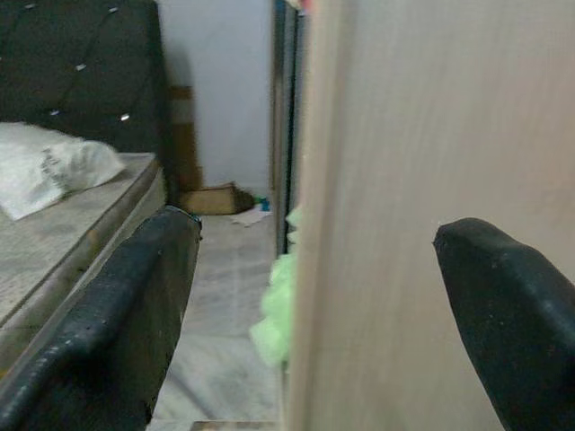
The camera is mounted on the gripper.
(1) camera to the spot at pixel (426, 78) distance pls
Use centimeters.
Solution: The spot at pixel (426, 78) sits about 22.6 centimeters away.
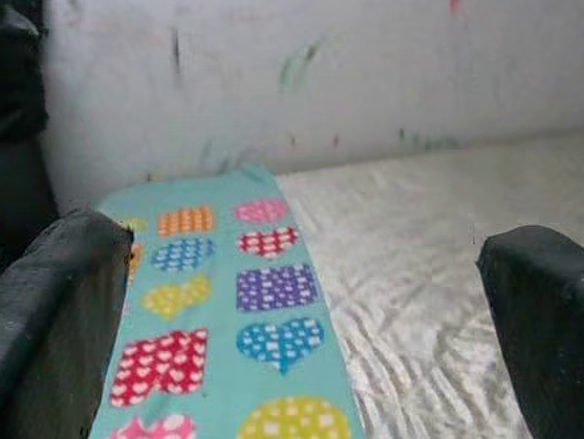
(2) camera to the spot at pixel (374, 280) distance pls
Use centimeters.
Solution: The spot at pixel (374, 280) sits about 85.4 centimeters away.
